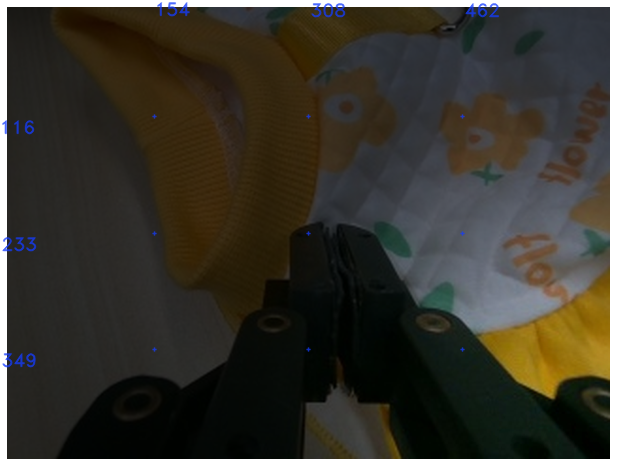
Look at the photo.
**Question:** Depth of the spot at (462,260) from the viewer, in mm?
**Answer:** The spot at (462,260) sits about 95 mm away.

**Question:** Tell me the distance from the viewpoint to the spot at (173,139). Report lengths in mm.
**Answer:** The spot at (173,139) sits about 104 mm away.

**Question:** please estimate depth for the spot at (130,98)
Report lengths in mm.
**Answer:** The camera is 113 mm from the spot at (130,98).

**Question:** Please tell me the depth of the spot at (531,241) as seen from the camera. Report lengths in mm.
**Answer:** Approximately 93 mm.

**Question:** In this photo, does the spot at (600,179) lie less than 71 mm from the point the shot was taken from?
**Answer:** No.

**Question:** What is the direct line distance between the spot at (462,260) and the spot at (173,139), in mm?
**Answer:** The distance is about 77 mm.

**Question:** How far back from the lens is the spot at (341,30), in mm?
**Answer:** Looks like 119 mm.

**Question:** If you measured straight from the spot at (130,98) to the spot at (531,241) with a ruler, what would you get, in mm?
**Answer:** Somewhere around 109 mm.

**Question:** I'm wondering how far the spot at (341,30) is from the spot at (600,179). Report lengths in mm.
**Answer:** It's about 78 mm.

